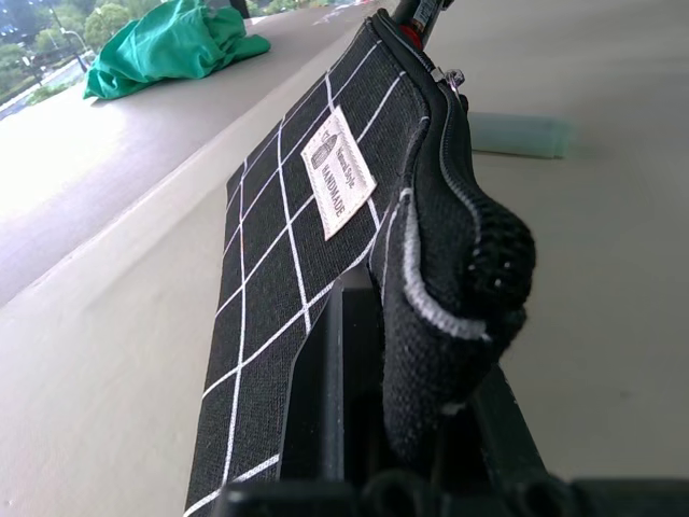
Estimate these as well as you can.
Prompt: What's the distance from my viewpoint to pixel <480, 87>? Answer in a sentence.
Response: The camera is separated from pixel <480, 87> by 28.3 cm.

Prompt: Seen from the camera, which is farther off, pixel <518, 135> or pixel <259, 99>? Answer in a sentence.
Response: Of pixel <518, 135> and pixel <259, 99>, the one with the larger depth is pixel <259, 99>.

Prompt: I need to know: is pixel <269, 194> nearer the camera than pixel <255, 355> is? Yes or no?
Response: no

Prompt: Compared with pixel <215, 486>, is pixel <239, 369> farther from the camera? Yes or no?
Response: yes

